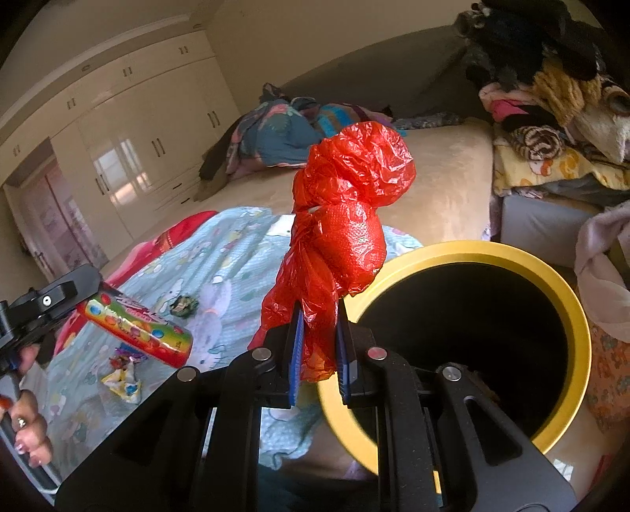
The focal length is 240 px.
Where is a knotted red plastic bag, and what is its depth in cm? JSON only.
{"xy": [347, 220], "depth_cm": 10.5}
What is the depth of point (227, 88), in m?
2.576
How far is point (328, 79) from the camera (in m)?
1.496
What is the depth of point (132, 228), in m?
2.198
